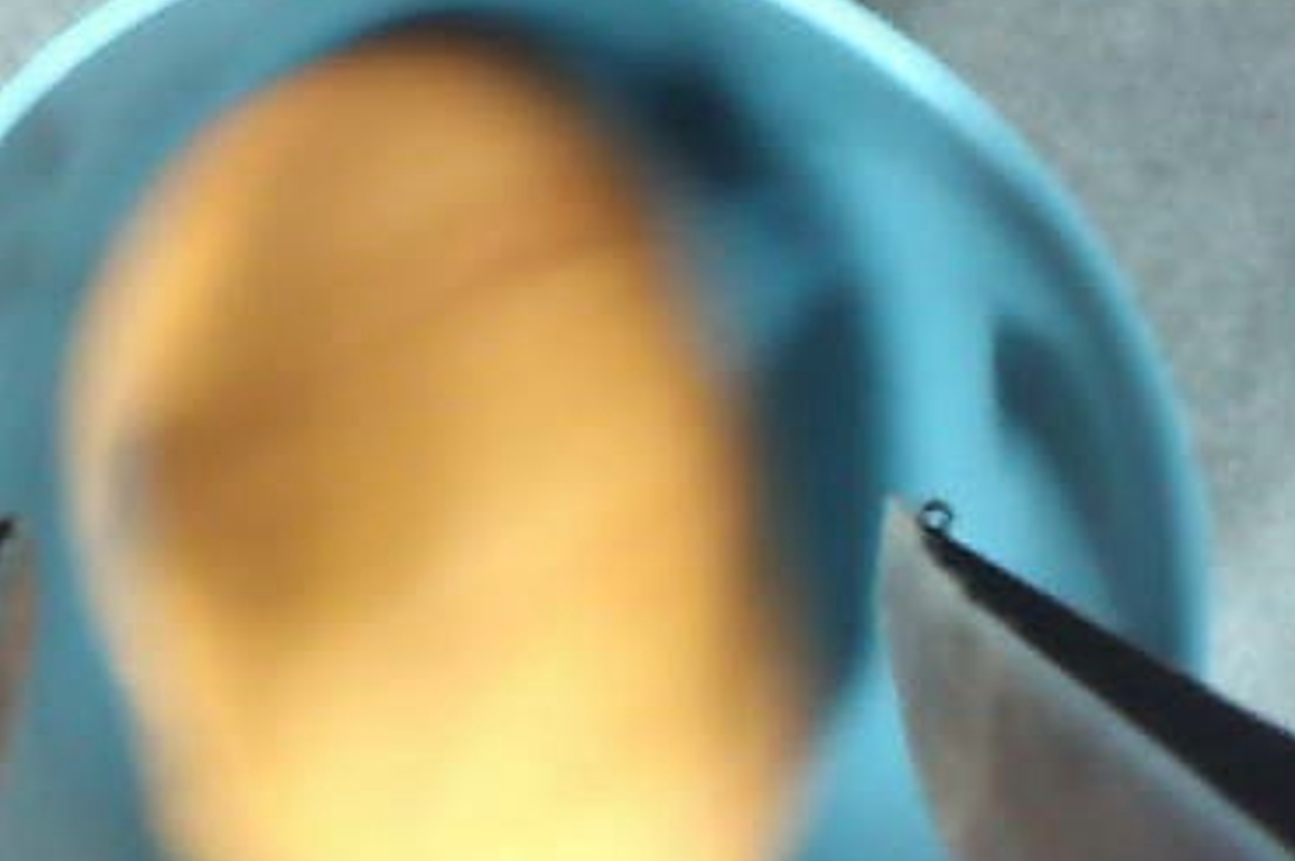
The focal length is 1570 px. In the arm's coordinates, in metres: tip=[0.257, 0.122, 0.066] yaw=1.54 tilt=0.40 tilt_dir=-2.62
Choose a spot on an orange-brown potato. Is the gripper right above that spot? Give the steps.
Orange-brown potato: pixel (428, 523)
Going straight down, the gripper lands at: (471, 558)
Error right in the picture ~ -0.003 m
Error up in the picture ~ 0.004 m
Picture right, in the arm's axes = (cos(yaw), sin(yaw)) = (cos(1.54), sin(1.54)) = (0.031, 1.000)
Picture up, in the arm's axes = (-sin(yaw), cos(yaw)) = (-1.000, 0.031)
Move = error right * picture right + error up * picture up = -0.003 * (0.031, 1.000) + 0.004 * (-1.000, 0.031) = (-0.004, -0.003) m
Target = tip + move = (0.257, 0.122) + (-0.004, -0.003) = (0.253, 0.119) m
Length of the move = sqrt((-0.004)**2 + (-0.003)**2) = 0.005 m
Lined up (within 0.02 m)? 0.005 < 0.02, so yes
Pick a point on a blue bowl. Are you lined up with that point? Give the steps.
Blue bowl: pixel (1006, 330)
Going straight down, the gripper lands at: (471, 558)
Error right in the picture ~ 0.045 m
Error up in the picture ~ 0.020 m
Picture right, in the arm's axes = (cos(yaw), sin(yaw)) = (cos(1.54), sin(1.54)) = (0.031, 1.000)
Picture up, in the arm's axes = (-sin(yaw), cos(yaw)) = (-1.000, 0.031)
Move = error right * picture right + error up * picture up = 0.045 * (0.031, 1.000) + 0.020 * (-1.000, 0.031) = (-0.019, 0.046) m
Target = tip + move = (0.257, 0.122) + (-0.019, 0.046) = (0.238, 0.168) m
Length of the move = sqrt((-0.019)**2 + 0.046**2) = 0.050 m
Lined up (within 0.02 m)? 0.050 >= 0.02, so no
